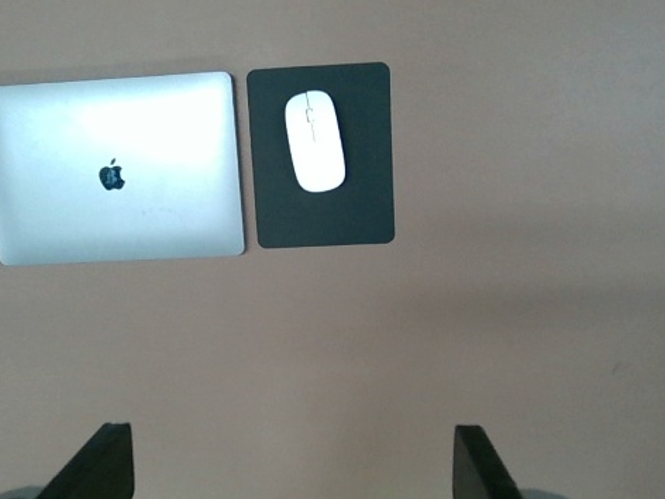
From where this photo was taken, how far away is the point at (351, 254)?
about 0.657 metres
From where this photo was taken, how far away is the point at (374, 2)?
about 0.606 metres
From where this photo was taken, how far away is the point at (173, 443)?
about 0.702 metres
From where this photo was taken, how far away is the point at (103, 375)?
about 0.687 metres
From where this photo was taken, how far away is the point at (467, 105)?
about 0.625 metres
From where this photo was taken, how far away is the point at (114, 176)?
about 0.638 metres
